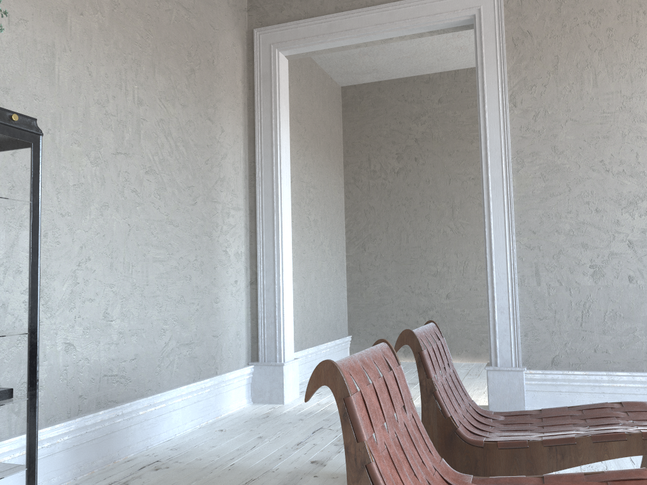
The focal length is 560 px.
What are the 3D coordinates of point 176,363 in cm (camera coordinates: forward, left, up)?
(348, 106, -75)

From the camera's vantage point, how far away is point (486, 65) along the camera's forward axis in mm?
3915

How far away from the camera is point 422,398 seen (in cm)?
207

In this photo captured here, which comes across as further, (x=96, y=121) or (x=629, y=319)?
(x=629, y=319)

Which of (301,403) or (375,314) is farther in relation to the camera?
(375,314)

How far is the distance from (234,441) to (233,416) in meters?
0.66

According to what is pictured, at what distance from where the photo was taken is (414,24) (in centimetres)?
411

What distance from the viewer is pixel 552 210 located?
147 inches

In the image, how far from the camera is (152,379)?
3254 millimetres

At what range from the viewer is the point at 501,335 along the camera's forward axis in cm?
377

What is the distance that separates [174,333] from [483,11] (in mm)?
3030

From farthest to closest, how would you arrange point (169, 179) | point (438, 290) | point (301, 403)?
point (438, 290), point (301, 403), point (169, 179)

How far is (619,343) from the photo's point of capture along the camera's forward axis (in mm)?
3562

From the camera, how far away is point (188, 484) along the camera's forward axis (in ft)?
8.35

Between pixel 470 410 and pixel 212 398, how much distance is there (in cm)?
209

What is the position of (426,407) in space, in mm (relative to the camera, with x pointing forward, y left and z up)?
(2067, -292, -608)

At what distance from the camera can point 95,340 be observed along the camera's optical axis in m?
2.85

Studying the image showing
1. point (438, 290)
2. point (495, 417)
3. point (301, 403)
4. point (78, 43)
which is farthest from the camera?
point (438, 290)

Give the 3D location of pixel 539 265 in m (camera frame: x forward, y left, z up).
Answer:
(3.75, -1.29, -0.15)

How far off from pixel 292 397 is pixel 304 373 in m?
0.97

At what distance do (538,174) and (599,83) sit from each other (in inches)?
27.8

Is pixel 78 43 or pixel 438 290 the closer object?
pixel 78 43

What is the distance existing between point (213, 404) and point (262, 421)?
376 millimetres
